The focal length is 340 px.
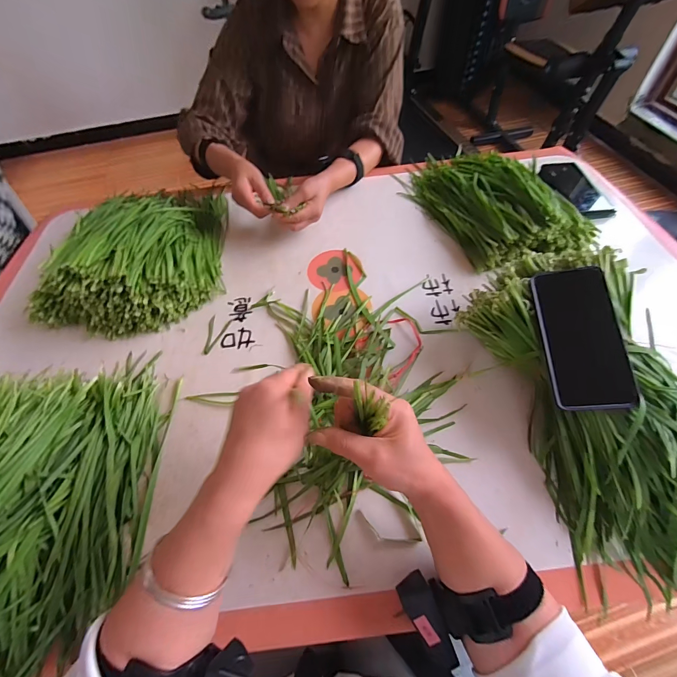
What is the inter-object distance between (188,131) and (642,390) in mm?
856

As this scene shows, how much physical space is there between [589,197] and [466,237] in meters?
0.279

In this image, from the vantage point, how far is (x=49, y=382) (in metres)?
0.446

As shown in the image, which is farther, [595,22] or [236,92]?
[595,22]

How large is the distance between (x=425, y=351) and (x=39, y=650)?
20.35 inches

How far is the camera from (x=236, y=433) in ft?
0.902

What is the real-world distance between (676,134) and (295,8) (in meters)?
2.190

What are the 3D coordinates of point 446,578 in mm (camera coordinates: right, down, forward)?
(94, 210, 295)

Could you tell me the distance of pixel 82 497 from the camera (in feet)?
1.222

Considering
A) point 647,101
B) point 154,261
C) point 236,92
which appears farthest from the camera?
point 647,101

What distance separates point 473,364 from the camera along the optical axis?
1.541 ft

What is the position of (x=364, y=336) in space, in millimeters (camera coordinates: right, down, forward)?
(39, -3, 505)

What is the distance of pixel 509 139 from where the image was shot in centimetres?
221.1

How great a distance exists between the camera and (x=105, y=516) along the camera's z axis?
376mm

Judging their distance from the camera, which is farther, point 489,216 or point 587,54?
point 587,54

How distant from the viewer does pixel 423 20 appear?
2062 mm

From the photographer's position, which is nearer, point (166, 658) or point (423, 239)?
point (166, 658)

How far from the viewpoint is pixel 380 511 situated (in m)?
0.382

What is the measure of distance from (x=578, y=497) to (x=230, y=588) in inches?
14.68

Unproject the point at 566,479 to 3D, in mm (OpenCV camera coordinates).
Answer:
(248, 153, 367)

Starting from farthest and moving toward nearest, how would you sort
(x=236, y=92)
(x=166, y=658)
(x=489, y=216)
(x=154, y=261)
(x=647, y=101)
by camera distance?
1. (x=647, y=101)
2. (x=236, y=92)
3. (x=489, y=216)
4. (x=154, y=261)
5. (x=166, y=658)

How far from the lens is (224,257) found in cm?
61.9

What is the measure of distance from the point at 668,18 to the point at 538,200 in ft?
7.121
